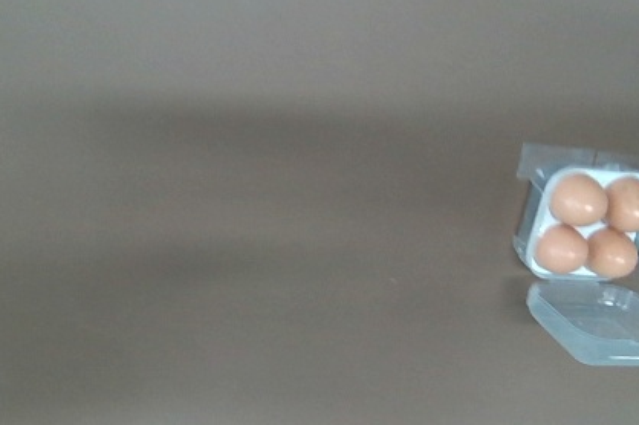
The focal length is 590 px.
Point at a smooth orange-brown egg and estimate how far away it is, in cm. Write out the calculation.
Location: (561, 246)
Endpoints: (542, 237), (583, 264)
Size in the image = √((583 − 542)² + (264 − 237)²) = 49 px
Physical size ≈ 4.0 cm
Depth = focal length × physical size / size in the image = 590 × 4.0 / 49 = 48.2 cm
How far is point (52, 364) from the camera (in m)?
0.53
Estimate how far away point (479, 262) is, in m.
0.54
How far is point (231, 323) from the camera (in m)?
0.53
